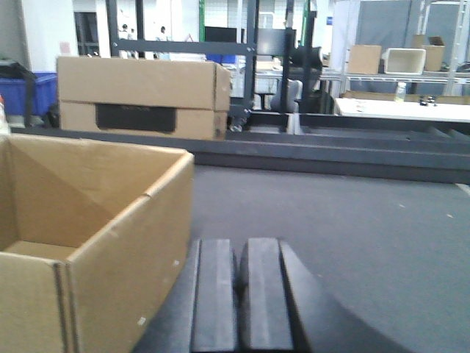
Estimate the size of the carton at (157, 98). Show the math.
Real span ≈ 50.5 cm
Endpoints: (59, 94), (229, 101)
Apparent span = √((229 - 59)² + (101 - 94)²) = 170 px
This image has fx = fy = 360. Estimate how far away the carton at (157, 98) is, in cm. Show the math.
Distance from the camera = focal length × real span / apparent span = 360 × 50.5 / 170 = 106.9 cm
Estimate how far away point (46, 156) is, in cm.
59.4
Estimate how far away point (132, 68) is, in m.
1.031
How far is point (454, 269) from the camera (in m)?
0.598
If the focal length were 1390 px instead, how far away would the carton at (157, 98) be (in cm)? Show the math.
Distance from the camera = focal length × real span / apparent span = 1390 × 50.5 / 170 = 412.9 cm
